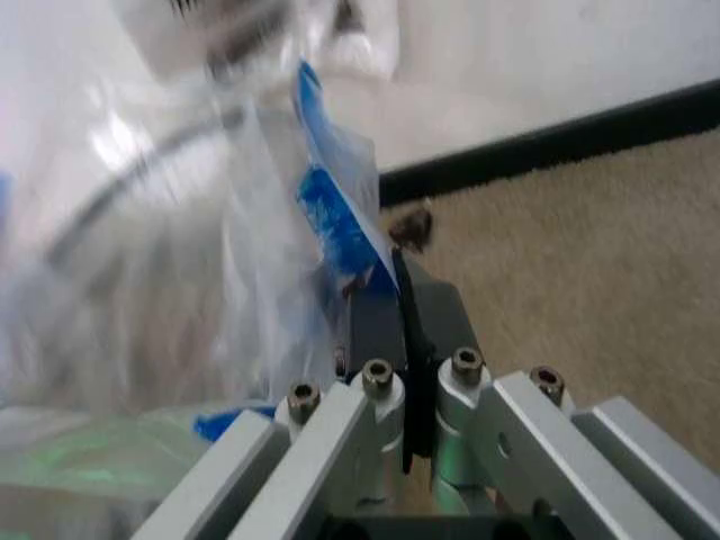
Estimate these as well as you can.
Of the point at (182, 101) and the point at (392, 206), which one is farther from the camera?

the point at (392, 206)

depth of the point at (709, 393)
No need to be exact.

320 millimetres

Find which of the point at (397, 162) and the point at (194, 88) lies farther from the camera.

the point at (397, 162)

